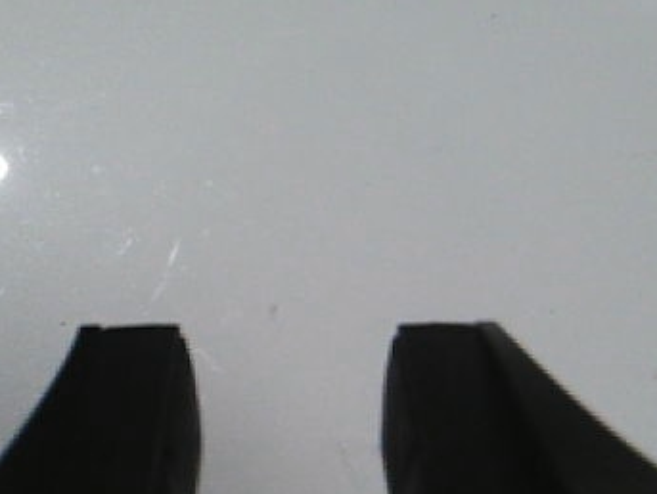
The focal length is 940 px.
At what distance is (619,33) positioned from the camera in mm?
448

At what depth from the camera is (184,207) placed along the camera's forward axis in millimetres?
375

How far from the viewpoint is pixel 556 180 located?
405 millimetres

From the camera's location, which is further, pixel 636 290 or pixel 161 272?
pixel 636 290

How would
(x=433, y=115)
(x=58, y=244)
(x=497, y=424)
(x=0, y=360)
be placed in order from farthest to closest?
(x=433, y=115)
(x=58, y=244)
(x=0, y=360)
(x=497, y=424)

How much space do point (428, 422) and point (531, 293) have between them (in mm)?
288

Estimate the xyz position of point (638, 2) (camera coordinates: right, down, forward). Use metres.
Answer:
(0.150, -0.118, 0.459)

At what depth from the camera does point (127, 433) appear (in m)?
0.090

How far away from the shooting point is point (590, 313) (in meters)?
0.379

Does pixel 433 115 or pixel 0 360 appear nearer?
pixel 0 360

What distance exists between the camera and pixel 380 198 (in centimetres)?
38.9

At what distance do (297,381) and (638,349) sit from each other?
0.431 feet

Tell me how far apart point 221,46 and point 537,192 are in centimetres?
15.1

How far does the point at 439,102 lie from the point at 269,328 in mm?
132

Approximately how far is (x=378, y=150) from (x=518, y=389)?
1.008ft

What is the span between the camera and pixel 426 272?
0.377 metres

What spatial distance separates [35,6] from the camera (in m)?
0.411

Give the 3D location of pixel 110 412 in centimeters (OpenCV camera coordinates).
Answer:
(-2.1, 1.6, 9.3)

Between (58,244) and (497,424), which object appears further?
(58,244)

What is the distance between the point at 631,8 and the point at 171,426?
0.419 metres

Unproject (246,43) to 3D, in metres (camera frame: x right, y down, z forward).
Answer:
(-0.037, -0.092, 0.417)

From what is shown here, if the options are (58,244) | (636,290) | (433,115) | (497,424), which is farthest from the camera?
(433,115)

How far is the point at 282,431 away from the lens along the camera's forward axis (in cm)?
34.1
